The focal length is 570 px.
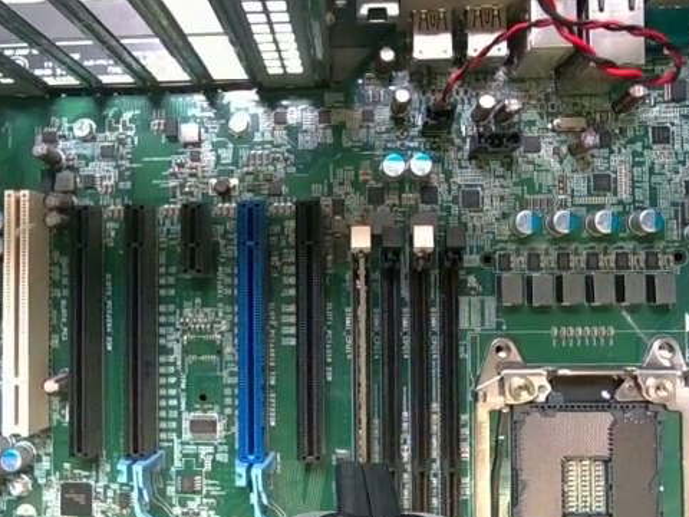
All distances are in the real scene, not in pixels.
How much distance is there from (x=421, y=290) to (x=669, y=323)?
8.7 cm

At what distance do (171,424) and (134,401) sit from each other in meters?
0.02

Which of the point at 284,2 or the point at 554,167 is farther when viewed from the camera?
the point at 554,167

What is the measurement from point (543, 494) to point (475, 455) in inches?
1.05

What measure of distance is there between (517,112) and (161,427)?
0.554ft

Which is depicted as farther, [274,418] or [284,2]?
[274,418]

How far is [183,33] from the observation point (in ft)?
0.54

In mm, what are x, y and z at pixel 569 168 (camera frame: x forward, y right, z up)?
(205, 80, 32)

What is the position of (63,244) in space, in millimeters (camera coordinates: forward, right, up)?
(204, -104, 5)

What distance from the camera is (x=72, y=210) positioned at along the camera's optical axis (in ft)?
0.65

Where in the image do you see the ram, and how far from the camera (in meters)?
[359,348], 0.196 meters

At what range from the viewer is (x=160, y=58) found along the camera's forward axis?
183 millimetres

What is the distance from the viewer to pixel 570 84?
7.75 inches

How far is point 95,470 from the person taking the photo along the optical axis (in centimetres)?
20.1

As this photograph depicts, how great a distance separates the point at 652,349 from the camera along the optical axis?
20.1cm

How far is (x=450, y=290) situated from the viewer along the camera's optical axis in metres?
0.20

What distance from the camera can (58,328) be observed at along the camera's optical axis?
203 mm
